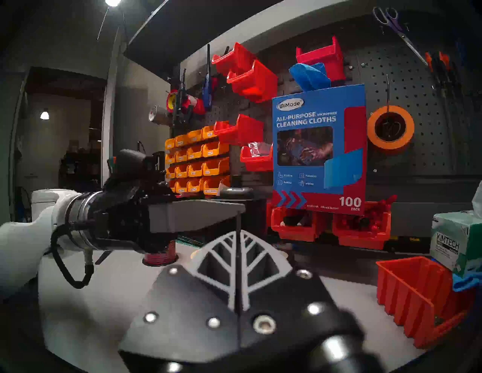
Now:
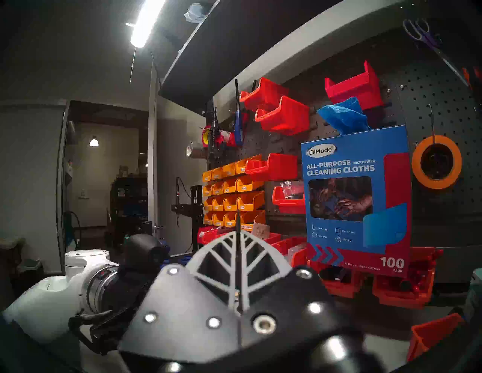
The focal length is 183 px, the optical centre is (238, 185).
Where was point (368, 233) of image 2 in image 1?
[328, 176]
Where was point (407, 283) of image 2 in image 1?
[365, 219]
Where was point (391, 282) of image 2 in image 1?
[350, 222]
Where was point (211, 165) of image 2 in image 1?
[174, 133]
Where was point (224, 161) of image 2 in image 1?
[189, 128]
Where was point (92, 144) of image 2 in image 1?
[42, 116]
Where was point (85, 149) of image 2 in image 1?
[35, 122]
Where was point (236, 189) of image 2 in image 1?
[201, 155]
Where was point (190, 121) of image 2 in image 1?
[152, 90]
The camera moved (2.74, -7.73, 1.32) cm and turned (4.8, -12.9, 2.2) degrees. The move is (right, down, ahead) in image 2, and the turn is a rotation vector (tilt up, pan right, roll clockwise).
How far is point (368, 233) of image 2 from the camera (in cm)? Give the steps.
Match in image 1: (328, 176)
Lens distortion: too large to triangulate
Depth ~ 27.4 cm
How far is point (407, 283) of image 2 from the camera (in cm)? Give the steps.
Match in image 1: (365, 219)
Lens distortion: too large to triangulate
Depth ~ 22.2 cm
